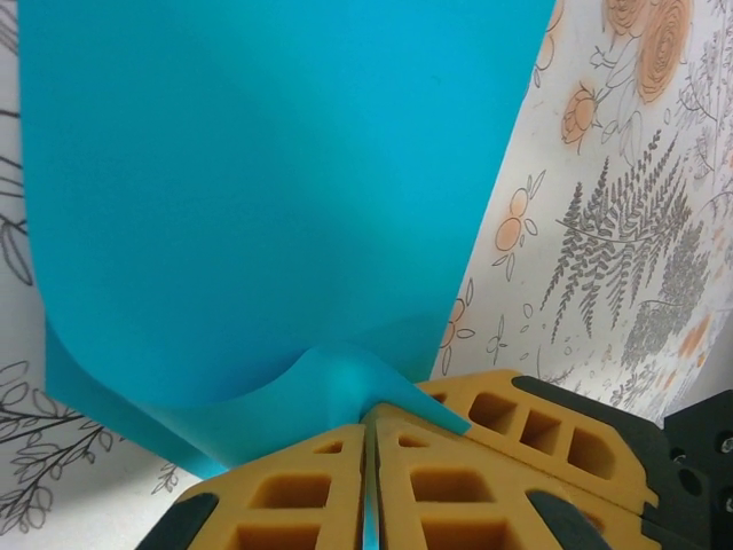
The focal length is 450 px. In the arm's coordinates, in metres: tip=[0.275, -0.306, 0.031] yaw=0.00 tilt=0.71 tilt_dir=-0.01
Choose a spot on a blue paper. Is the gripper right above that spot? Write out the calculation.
Blue paper: pixel (260, 178)
Where the gripper would land: (352, 427)
Gap right in the picture ≈ -0.008 m
Gap up in the picture ≈ 0.053 m
Picture right, in the arm's axes = (cos(yaw), sin(yaw)) = (cos(0.00), sin(0.00)) = (1.000, 0.000)
Picture up, in the arm's axes = (-sin(yaw), cos(yaw)) = (0.000, 1.000)
Move = gap right · picture right + gap up · picture up = -0.008 · (1.000, 0.000) + 0.053 · (0.000, 1.000) = (-0.008, 0.053) m
Target = tip + move = (0.275, -0.306) + (-0.008, 0.053) = (0.267, -0.253) m
Distance to move = √((-0.008)² + 0.053²) = 0.054 m
Lined up (within 0.02 m)? 0.054 ≥ 0.02, so no
